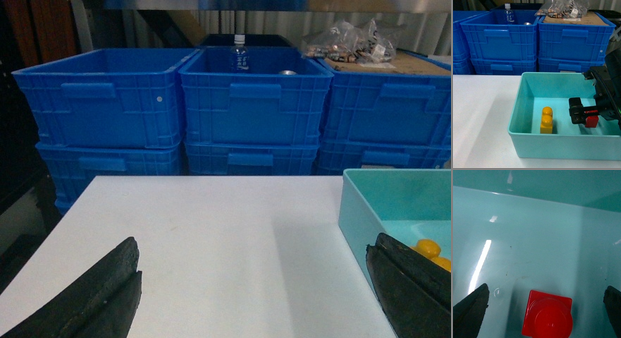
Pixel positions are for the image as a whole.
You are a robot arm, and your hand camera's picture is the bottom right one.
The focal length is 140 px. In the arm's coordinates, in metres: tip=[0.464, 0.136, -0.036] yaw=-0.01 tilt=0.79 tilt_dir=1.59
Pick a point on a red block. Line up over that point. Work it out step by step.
Red block: pixel (547, 318)
Spot straight below the gripper: (545, 289)
Gap right in the picture ≈ 0.001 m
Gap up in the picture ≈ -0.017 m
Picture right, in the arm's axes = (cos(yaw), sin(yaw)) = (cos(-0.01), sin(-0.01)) = (1.000, -0.010)
Picture up, in the arm's axes = (-sin(yaw), cos(yaw)) = (0.010, 1.000)
Move = gap right × picture right + gap up × picture up = 0.001 × (1.000, -0.010) + (-0.017) × (0.010, 1.000) = (0.001, -0.017) m
Goal = tip + move = (0.464, 0.136) + (0.001, -0.017) = (0.465, 0.119) m
Length of the move = √(0.001² + (-0.017)²) = 0.017 m
Lined up before the move (within 0.02 m)? 0.017 < 0.02, so yes
